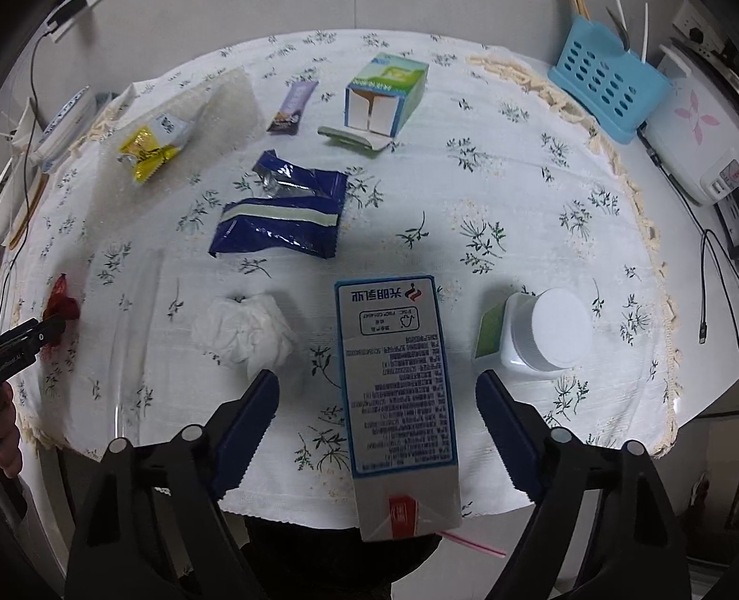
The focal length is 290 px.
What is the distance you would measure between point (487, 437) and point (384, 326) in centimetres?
10.9

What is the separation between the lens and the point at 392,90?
17.8 centimetres

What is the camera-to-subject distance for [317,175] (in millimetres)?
191

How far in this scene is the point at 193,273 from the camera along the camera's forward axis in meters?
0.185

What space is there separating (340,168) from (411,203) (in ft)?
0.205

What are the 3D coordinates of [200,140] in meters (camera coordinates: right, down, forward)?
(-0.173, -0.161, 0.226)

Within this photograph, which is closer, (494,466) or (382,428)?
(382,428)

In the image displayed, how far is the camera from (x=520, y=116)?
0.237 m

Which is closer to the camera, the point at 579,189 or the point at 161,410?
the point at 161,410

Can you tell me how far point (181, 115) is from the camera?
0.236 metres

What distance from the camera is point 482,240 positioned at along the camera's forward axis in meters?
0.193

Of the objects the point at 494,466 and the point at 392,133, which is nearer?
the point at 494,466

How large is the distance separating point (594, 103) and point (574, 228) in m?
0.253

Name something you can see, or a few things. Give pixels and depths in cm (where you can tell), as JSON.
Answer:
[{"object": "white-lidded jar", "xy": [539, 329], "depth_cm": 10.7}, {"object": "crumpled tissue", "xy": [246, 331], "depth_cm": 15.4}, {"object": "open small box", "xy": [383, 98], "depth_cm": 18.0}, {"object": "blue wrapper", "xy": [279, 218], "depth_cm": 17.8}, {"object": "milk carton", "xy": [397, 383], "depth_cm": 10.6}, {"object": "yellow wrapper", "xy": [149, 150]}]

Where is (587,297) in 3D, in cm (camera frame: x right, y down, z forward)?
(16.8, -0.2, 18.0)

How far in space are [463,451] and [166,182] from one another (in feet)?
1.080

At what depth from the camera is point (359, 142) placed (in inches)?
7.47

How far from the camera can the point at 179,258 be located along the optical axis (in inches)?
7.42
